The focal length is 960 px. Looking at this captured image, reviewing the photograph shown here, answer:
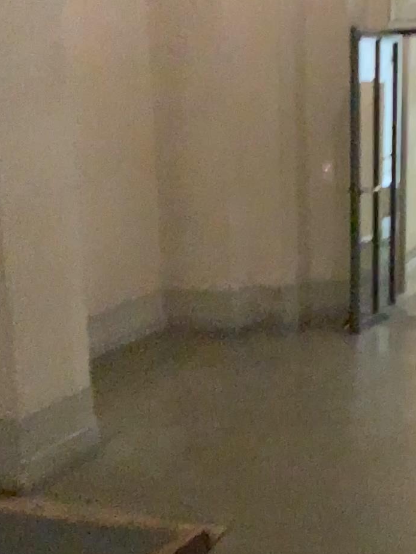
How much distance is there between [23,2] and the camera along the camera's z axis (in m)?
3.97

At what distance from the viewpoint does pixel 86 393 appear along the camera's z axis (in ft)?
15.1

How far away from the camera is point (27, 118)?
4021mm

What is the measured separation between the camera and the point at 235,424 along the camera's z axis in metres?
4.90

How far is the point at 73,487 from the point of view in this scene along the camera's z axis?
4142 millimetres

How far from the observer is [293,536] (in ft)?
11.6

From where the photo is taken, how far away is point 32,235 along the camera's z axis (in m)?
4.09
